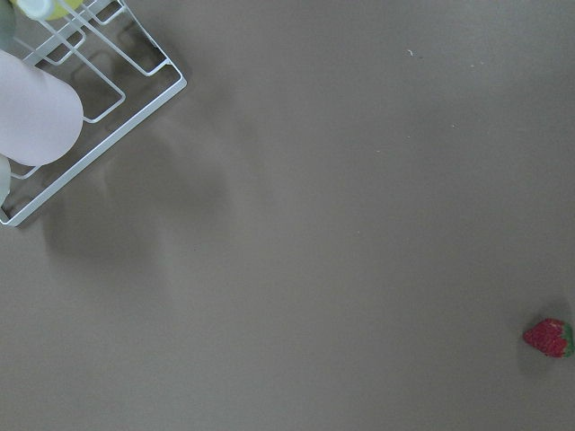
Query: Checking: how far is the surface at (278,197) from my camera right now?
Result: 40 cm
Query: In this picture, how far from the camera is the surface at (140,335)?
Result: 39 cm
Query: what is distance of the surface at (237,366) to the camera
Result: 38 cm
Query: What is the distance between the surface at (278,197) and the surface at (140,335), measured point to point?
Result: 18 cm
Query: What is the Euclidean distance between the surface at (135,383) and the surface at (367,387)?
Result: 21 cm
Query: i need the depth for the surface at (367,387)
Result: 37 cm
